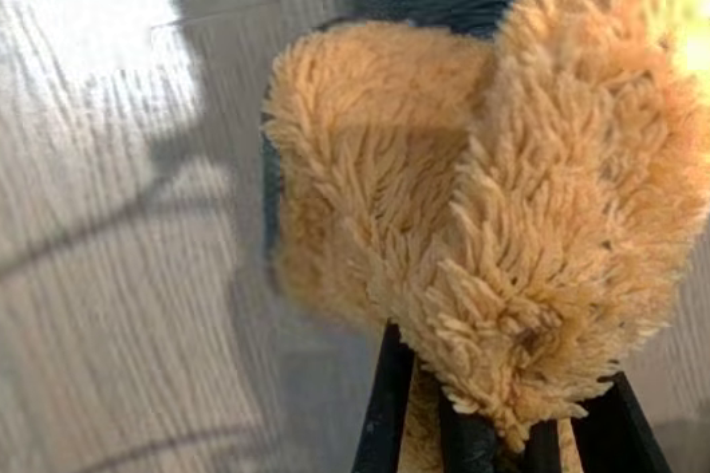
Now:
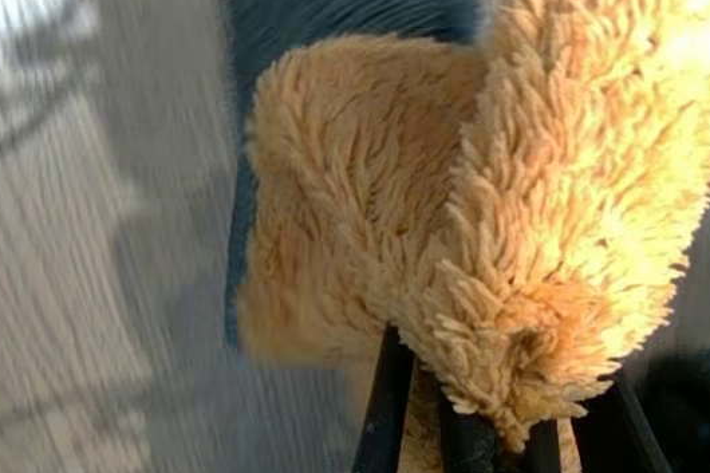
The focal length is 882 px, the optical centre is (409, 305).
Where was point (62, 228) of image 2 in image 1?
[181, 275]
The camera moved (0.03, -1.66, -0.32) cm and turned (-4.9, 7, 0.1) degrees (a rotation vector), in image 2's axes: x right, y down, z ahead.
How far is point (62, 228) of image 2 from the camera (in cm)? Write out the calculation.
Same point in image 1: (181, 275)
Lens distortion: small
Without the rotation = (181, 275) rotated by (4.9, -7, -0.1) degrees = (59, 197)
Parallax in y = 197 − 228 = -31 px
Pixels from centre = 197 − 305 = -108 px
Depth = (focal length × move down − pixels from centre × move ahead) / parallax = (882 × (-1.66) − (-108) × (-0.32)) / (-31) = (-1464.12 − 34.56) / (-31) = -1498.68 / (-31) = 48.3 cm
